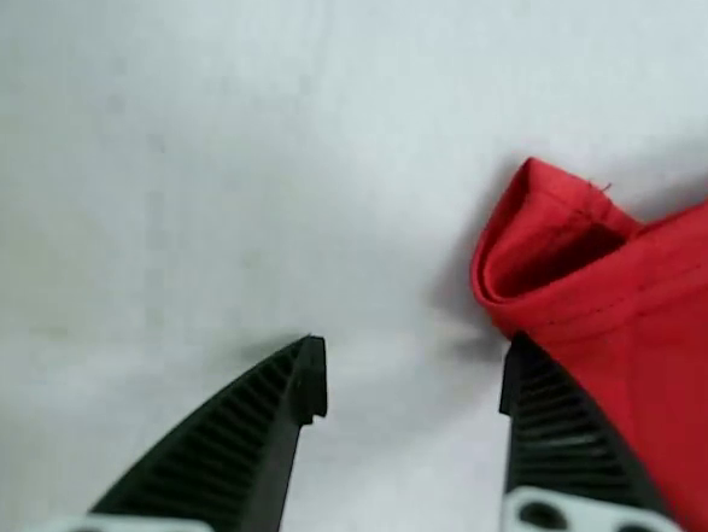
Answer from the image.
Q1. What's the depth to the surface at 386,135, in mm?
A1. I'd say 121 millimeters.

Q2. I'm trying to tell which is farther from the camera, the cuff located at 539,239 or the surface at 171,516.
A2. The cuff located at 539,239, I'd say.

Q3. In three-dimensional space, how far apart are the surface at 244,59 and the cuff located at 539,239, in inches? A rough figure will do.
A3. It's about 3 inches.

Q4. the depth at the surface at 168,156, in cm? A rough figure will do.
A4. The surface at 168,156 sits about 12 centimeters away.

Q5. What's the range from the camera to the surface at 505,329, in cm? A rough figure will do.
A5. Estimated at 13 centimeters.

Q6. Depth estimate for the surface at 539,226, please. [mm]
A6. I'd say 122 millimeters.

